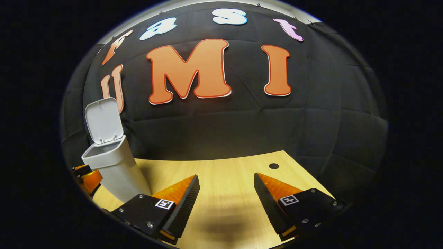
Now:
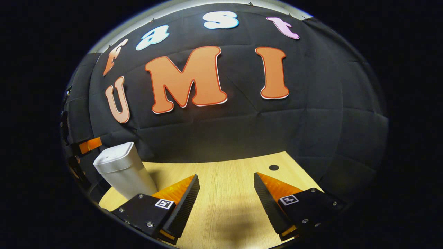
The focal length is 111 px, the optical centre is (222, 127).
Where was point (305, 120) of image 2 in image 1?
[304, 120]
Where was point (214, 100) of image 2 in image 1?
[217, 92]
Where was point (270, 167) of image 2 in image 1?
[270, 166]
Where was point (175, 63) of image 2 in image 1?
[179, 53]
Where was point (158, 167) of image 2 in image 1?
[150, 164]
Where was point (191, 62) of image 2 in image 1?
[196, 52]
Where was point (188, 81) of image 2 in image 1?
[192, 71]
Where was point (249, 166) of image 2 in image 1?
[248, 164]
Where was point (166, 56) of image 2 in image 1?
[171, 45]
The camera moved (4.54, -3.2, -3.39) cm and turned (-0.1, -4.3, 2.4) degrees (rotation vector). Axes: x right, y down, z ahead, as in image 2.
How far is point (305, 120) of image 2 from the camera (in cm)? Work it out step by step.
Same point in image 1: (304, 120)
Lens distortion: too large to triangulate
Depth by eye ≈ 60.0 cm
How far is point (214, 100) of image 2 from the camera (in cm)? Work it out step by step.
Same point in image 1: (217, 92)
Lens distortion: too large to triangulate
Depth by eye ≈ 53.8 cm
